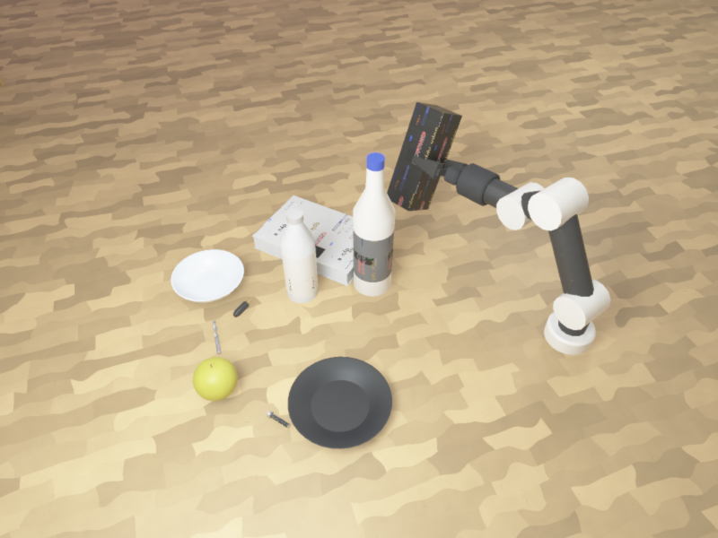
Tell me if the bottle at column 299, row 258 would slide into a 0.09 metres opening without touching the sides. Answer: Yes.
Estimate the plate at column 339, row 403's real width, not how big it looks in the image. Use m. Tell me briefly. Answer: About 0.171 metres.
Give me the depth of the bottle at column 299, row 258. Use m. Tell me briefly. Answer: About 1.005 metres from the camera.
